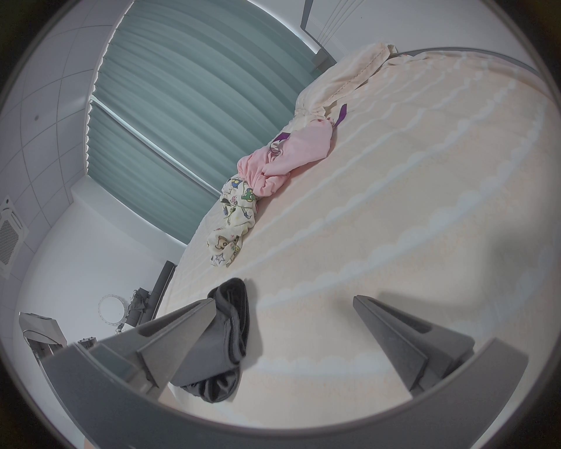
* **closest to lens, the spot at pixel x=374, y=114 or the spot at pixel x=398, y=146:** the spot at pixel x=398, y=146
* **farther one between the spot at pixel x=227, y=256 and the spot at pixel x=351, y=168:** the spot at pixel x=227, y=256
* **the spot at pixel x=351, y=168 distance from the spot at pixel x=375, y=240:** 12 centimetres
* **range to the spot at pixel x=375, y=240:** 12 centimetres
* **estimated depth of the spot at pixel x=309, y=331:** 12 centimetres
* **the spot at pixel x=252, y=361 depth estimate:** 14 centimetres
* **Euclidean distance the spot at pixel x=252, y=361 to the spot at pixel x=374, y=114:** 45 centimetres
